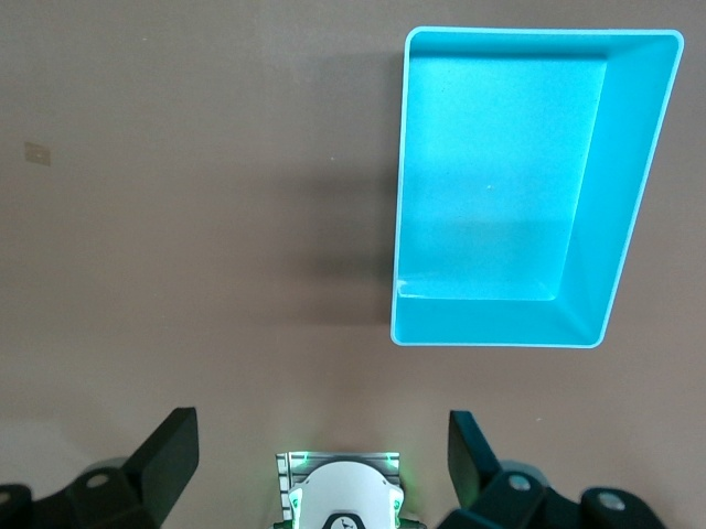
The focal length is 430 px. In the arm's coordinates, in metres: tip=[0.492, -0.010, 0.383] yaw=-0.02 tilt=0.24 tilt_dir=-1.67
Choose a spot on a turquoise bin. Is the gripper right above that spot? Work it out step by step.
Turquoise bin: pixel (527, 140)
Going straight down, the gripper lands at: (349, 205)
Error right in the image ≈ 0.208 m
Error up in the image ≈ 0.076 m
Image right, in the arm's axes = (cos(yaw), sin(yaw)) = (cos(-0.02), sin(-0.02)) = (1.000, -0.020)
Image up, in the arm's axes = (-sin(yaw), cos(yaw)) = (0.020, 1.000)
Move = error right × image right + error up × image up = 0.208 × (1.000, -0.020) + 0.076 × (0.020, 1.000) = (0.210, 0.072) m
Goal = tip + move = (0.492, -0.010) + (0.210, 0.072) = (0.702, 0.062) m
Length of the move = √(0.210² + 0.072²) = 0.222 m
Lined up (within 0.02 m)? 0.222 ≥ 0.02, so no
